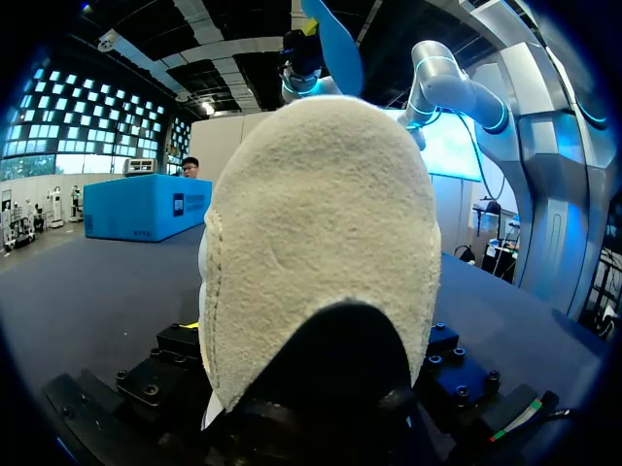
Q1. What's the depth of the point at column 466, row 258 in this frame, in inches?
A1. ~79.5 in.

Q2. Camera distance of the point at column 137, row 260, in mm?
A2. ~237 mm.

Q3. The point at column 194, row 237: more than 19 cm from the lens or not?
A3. Yes.

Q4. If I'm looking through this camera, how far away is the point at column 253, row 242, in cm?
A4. ~5.4 cm.

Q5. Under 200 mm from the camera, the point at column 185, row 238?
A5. No.

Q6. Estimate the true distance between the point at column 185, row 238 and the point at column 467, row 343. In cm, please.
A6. ~50.5 cm.

